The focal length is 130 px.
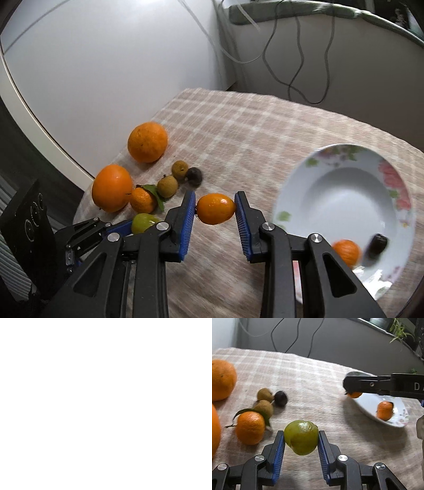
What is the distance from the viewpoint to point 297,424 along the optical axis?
0.367 feet

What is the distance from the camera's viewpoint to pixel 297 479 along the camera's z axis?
118mm

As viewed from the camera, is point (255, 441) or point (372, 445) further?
point (372, 445)

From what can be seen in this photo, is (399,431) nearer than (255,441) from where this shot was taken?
No

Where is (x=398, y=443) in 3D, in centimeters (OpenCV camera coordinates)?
(16.1, 7.7, 20.6)

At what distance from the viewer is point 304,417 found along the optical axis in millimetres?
191

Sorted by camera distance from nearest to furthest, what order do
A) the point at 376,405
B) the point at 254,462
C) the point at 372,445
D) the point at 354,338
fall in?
the point at 254,462 → the point at 372,445 → the point at 376,405 → the point at 354,338

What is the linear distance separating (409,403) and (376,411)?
0.249 metres

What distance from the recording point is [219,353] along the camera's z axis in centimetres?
24.9

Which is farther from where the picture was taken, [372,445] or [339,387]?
[339,387]

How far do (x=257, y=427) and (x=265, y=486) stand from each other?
0.065m

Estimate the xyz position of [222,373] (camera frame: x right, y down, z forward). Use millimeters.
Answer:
(-133, -44, 138)

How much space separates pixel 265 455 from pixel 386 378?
0.115m

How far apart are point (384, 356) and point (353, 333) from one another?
0.284m

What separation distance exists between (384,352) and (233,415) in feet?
2.742

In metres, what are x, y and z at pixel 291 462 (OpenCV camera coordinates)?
(-0.028, 0.066, 0.131)

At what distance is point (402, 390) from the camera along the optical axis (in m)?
0.077

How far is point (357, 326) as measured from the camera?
1.835ft

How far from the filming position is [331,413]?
0.215 metres

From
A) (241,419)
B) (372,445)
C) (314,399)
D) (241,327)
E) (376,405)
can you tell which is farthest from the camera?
(241,327)

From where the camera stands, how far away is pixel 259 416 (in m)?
0.128

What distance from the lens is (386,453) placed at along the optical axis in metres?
0.179
